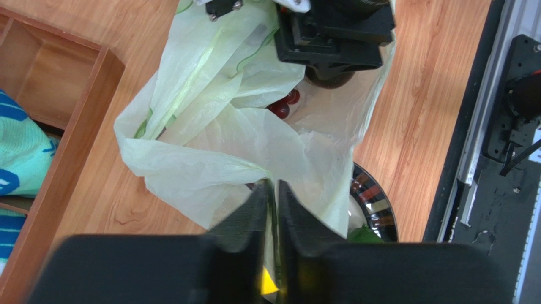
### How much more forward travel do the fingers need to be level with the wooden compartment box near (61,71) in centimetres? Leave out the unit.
18.3

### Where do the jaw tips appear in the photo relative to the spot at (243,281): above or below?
above

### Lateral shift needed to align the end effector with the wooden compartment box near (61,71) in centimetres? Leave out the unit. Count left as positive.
24.0

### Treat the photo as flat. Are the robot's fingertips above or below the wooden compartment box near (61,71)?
below

